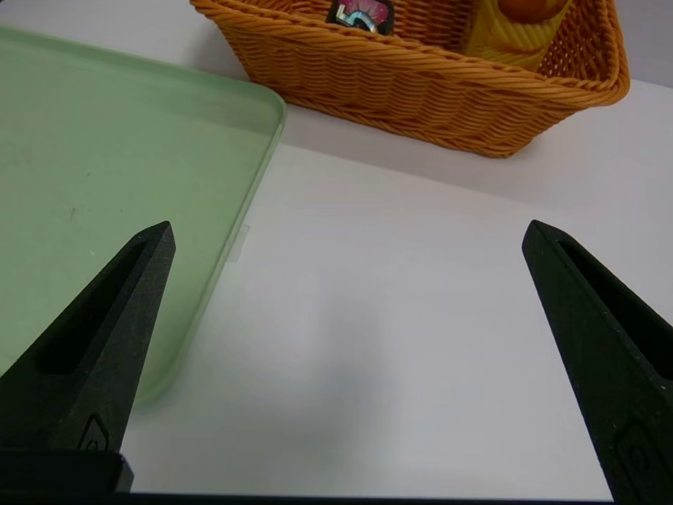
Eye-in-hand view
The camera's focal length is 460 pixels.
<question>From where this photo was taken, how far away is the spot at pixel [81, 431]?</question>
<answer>6.6 cm.</answer>
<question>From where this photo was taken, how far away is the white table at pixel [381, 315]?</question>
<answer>27.3 cm.</answer>
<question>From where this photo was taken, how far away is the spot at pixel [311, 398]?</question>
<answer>23.9 cm.</answer>
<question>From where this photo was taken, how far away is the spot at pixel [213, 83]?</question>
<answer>36.4 cm.</answer>
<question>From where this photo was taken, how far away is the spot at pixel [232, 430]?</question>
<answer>22.3 cm.</answer>
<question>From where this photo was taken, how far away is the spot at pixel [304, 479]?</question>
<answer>21.5 cm.</answer>
